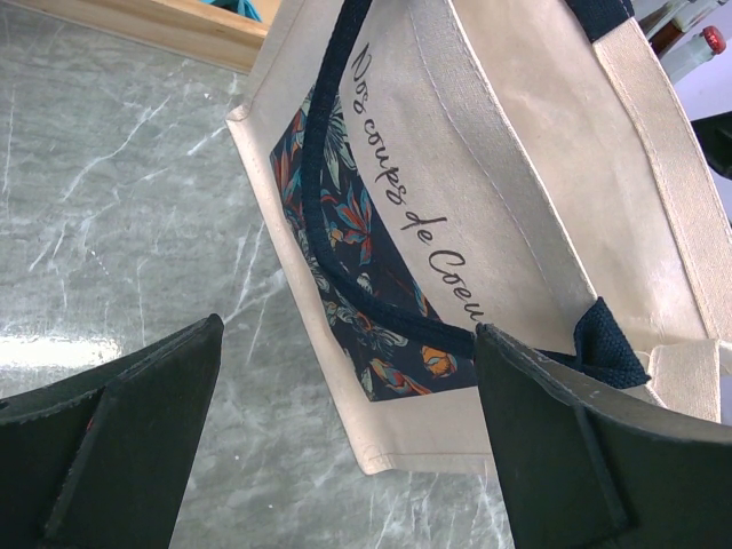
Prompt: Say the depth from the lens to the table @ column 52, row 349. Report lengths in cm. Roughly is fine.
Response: 29cm

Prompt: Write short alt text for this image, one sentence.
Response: A cream tote bag with navy handles and a floral panel lies on a grey marbled surface, with two dark gripper fingers in front.

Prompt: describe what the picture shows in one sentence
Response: A wrist camera view past two dark gripper fingers shows an open cream bag with a floral print and cursive French text on a grey marble-look surface, with a wooden edge at the top left and bottles at the top right.

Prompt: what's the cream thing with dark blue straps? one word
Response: Bag

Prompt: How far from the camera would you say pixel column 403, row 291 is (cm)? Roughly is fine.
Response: 27cm

